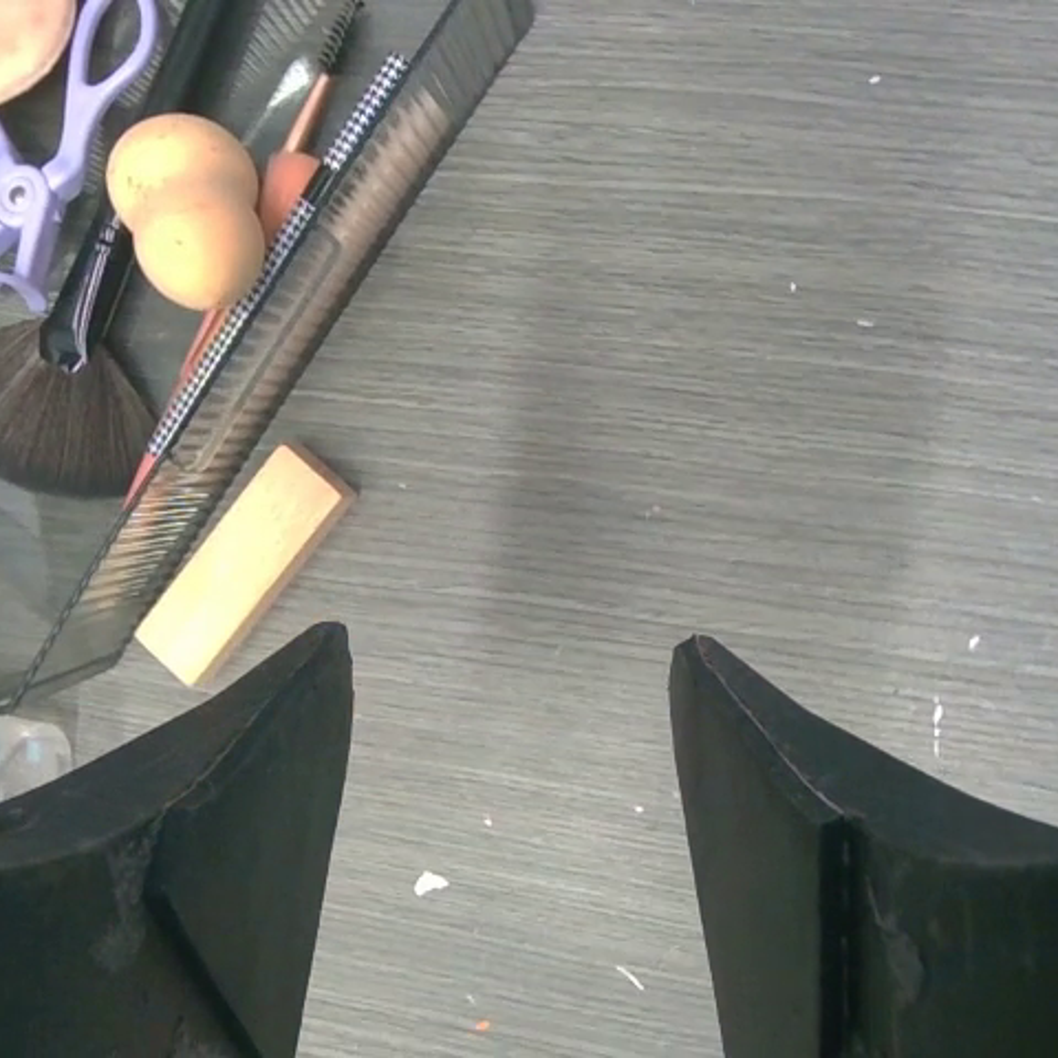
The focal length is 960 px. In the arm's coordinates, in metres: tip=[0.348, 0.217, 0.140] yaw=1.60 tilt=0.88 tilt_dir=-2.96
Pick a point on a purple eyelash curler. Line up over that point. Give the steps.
Purple eyelash curler: pixel (34, 188)
Going straight down, the gripper lands at: (591, 598)
Gap right in the image ≈ -0.155 m
Gap up in the image ≈ 0.117 m
Image right, in the arm's axes = (cos(yaw), sin(yaw)) = (cos(1.60), sin(1.60)) = (-0.029, 1.000)
Image up, in the arm's axes = (-sin(yaw), cos(yaw)) = (-1.000, -0.029)
Move = gap right * image right + gap up * image up = -0.155 * (-0.029, 1.000) + 0.117 * (-1.000, -0.029) = (-0.113, -0.158) m
New position = tip + move = (0.348, 0.217) + (-0.113, -0.158) = (0.235, 0.059) m
Distance to move = sqrt((-0.113)^2 + (-0.158)^2) = 0.194 m
Lined up already (within 0.02 m)? 0.194 >= 0.02, so no
